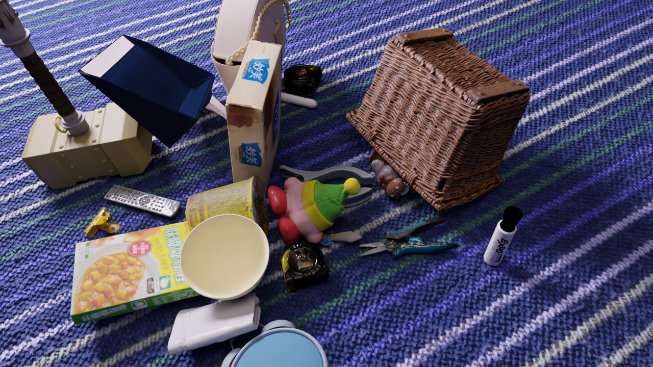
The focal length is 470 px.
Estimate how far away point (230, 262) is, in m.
0.61
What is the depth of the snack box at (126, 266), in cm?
67.7
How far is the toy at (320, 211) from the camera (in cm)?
70.2
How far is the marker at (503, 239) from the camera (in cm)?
64.5
